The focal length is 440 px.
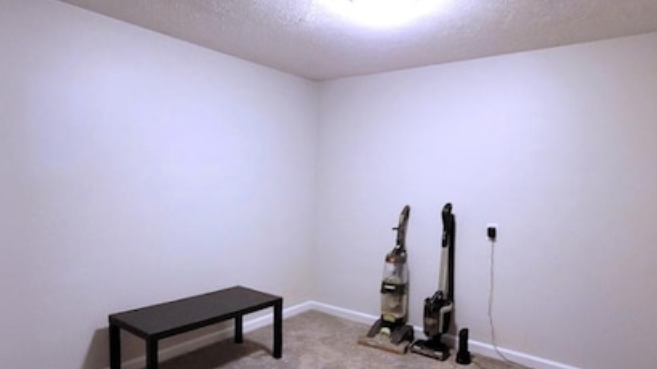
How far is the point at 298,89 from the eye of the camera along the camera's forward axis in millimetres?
4208

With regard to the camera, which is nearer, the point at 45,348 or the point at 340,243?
the point at 45,348

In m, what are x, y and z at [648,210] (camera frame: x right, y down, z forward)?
(1.98, 0.17, 2.72)

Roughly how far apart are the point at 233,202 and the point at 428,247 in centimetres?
168

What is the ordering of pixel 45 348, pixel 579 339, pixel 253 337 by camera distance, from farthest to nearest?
pixel 253 337, pixel 579 339, pixel 45 348

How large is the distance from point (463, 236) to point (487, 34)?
1475 mm

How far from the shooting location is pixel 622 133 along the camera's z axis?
2.82 metres

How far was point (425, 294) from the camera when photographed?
12.1 feet

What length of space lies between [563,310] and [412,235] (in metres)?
1.26

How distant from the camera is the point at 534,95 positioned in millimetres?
3150

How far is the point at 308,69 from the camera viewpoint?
3932mm

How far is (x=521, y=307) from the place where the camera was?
3.18 m

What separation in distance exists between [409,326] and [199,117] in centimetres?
239

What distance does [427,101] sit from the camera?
3.67 m

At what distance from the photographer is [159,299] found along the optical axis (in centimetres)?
307

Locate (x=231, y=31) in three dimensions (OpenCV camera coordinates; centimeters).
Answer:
(-63, -98, 294)

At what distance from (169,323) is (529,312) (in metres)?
2.50

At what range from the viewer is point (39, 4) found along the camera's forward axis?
8.12 ft

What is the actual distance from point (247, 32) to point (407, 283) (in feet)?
7.66

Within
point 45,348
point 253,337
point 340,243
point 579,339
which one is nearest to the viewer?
point 45,348

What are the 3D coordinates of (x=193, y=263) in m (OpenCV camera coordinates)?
(-1.04, 0.62, 3.32)

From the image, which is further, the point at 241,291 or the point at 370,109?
the point at 370,109

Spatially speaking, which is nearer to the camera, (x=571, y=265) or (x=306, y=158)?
(x=571, y=265)
